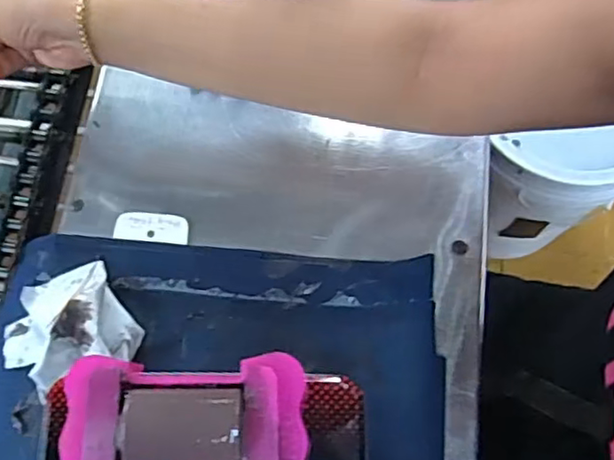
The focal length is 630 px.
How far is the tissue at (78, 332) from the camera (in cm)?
39.9
